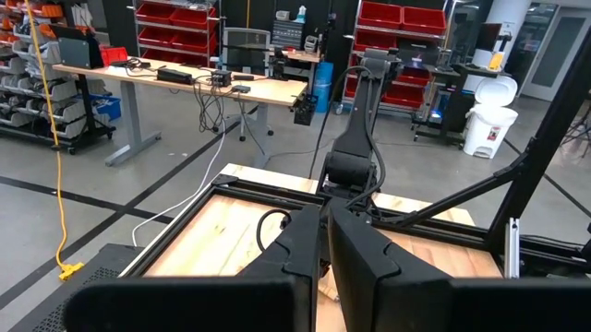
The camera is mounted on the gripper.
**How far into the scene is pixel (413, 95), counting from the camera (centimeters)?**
Roughly 459.6 cm.

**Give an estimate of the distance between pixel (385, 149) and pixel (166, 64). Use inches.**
Roughly 98.2 in.

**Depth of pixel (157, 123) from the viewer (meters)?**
Roughly 3.527 m.

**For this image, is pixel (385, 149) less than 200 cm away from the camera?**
No.

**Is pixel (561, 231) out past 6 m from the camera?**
No.

